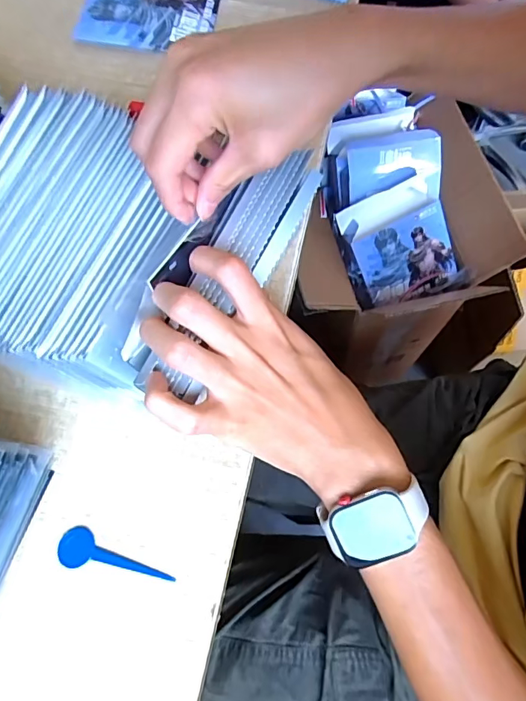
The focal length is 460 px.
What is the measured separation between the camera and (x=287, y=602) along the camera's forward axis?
1.488 ft

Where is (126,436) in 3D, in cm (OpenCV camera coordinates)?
(-9.1, 5.7, 32.6)

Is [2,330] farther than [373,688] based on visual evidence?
No

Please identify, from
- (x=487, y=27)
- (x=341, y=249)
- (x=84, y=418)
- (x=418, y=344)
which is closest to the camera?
(x=487, y=27)

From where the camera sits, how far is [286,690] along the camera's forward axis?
1.388 feet

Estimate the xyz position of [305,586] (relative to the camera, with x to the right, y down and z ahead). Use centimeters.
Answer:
(4.3, 22.9, 46.5)

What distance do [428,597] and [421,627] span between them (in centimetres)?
1.6

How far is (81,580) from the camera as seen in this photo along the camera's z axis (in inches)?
11.64

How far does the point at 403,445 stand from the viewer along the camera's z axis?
0.483 meters

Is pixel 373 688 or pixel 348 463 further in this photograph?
pixel 373 688

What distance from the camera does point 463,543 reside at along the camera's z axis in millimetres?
405

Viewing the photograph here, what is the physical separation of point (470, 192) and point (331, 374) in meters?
0.500

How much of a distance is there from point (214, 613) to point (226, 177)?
25.7 centimetres

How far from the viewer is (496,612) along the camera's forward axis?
0.380m

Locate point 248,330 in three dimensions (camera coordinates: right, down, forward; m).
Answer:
(-0.007, -0.012, 0.260)

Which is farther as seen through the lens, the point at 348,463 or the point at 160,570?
the point at 160,570

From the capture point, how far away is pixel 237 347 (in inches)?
9.95

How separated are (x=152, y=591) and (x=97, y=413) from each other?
11.8 cm

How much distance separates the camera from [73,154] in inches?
12.99

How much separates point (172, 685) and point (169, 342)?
0.199 metres

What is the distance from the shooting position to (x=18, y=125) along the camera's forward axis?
35.0 cm

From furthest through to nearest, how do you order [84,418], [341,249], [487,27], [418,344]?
[418,344], [341,249], [84,418], [487,27]

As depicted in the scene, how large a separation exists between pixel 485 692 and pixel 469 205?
1.883 feet
